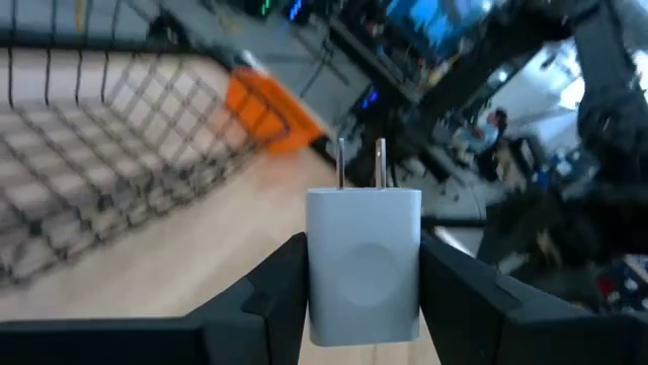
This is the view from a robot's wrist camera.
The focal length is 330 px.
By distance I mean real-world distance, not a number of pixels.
The Euclidean distance from pixel [362, 47] to pixel [253, 280] measures 1242 millimetres.
In this image, the depth of pixel [316, 278] is roughly 91 millimetres.
From the viewpoint of this photo, pixel [123, 78] is 404 millimetres away.
The estimated distance from pixel [132, 275] to pixel [316, 211] is 217 millimetres.
Pixel [132, 275] sits 243 millimetres from the camera.
Pixel [316, 211] is at a depth of 91 millimetres.
Weighing pixel [362, 47] against pixel [227, 242] for camera distance, the nearer is pixel [227, 242].
